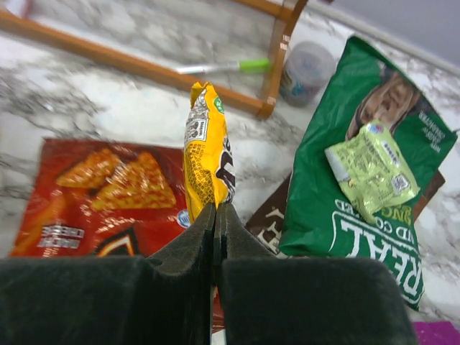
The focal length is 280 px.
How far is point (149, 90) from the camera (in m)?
0.324
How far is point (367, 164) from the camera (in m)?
0.279
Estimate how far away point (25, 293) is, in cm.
3.2
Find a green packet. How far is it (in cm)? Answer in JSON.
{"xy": [359, 165], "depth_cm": 27.5}
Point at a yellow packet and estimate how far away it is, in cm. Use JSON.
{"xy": [207, 154], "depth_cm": 16.1}
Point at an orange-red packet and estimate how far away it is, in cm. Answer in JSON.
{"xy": [108, 195], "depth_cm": 23.5}
